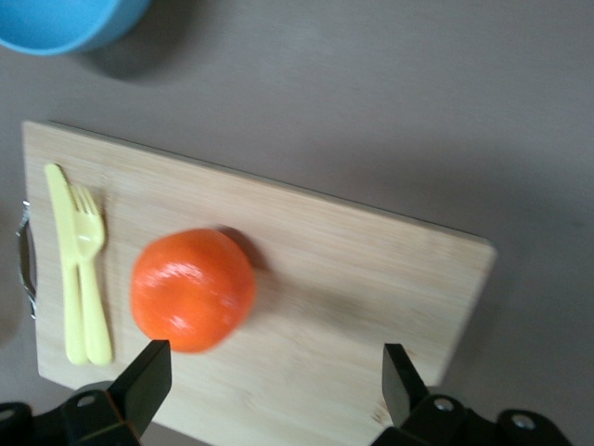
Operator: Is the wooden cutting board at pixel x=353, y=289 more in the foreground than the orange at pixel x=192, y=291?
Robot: no
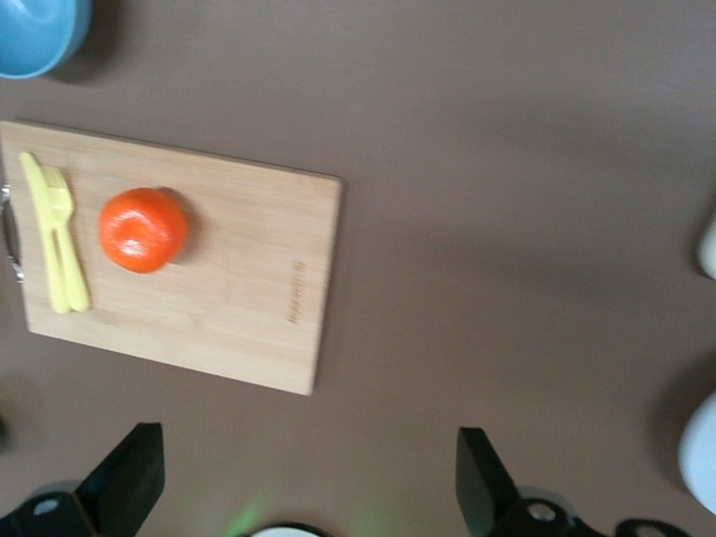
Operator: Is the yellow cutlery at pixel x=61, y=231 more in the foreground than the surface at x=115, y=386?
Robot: yes
